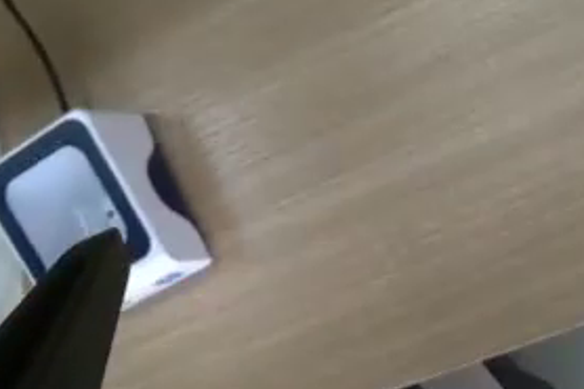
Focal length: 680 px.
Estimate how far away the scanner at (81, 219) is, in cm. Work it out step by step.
Real size: about 10.5 cm
Endpoints: (17, 253), (169, 173)
Size in the image = sqrt((169 - 17)^2 + (253 - 173)^2) = 172 px
Depth = focal length * real size / size in the image = 680 * 10.5 / 172 = 41.5 cm
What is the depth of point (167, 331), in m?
0.458
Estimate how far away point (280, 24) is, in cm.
42.0
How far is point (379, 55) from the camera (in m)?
0.406
